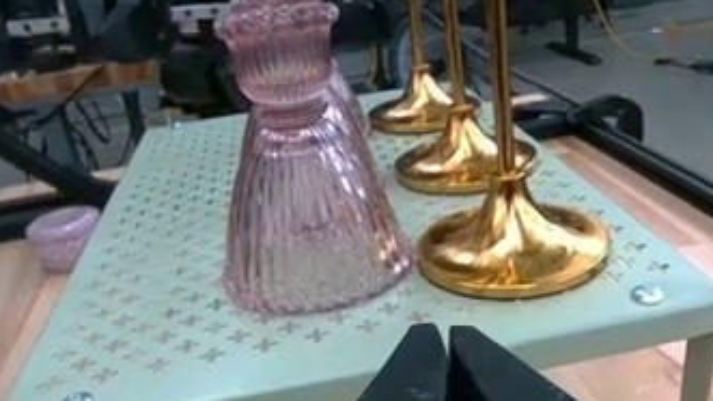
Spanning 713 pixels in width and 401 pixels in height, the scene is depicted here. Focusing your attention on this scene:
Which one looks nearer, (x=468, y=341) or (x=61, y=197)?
(x=468, y=341)

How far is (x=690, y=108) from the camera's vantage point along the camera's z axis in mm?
3377

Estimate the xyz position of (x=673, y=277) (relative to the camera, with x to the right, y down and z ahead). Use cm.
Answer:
(10.0, 2.4, 21.5)

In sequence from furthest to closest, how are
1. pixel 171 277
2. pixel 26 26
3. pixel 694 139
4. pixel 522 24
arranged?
pixel 522 24
pixel 694 139
pixel 26 26
pixel 171 277

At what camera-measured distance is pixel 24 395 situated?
0.206m

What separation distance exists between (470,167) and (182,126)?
0.752 feet

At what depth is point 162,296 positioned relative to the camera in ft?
0.826

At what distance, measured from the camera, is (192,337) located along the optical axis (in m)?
0.224

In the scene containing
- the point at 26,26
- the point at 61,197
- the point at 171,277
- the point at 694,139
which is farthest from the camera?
the point at 694,139

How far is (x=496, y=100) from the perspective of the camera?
228 mm

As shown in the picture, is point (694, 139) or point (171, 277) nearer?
point (171, 277)

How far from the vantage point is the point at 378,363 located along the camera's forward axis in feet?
0.648

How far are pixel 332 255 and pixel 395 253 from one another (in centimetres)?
2.5

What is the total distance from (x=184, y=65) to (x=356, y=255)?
1.574 feet

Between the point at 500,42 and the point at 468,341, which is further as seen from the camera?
the point at 500,42

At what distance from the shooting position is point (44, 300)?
564 millimetres

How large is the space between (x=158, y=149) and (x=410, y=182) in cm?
17.8

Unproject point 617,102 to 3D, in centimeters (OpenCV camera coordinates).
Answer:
(28.1, -10.5, 74.8)

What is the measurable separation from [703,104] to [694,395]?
3615 millimetres

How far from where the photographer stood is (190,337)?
0.736 feet

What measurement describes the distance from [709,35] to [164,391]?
5125 millimetres

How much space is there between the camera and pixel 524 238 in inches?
8.94

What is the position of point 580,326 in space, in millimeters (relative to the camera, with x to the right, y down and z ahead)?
(66, 37, 200)
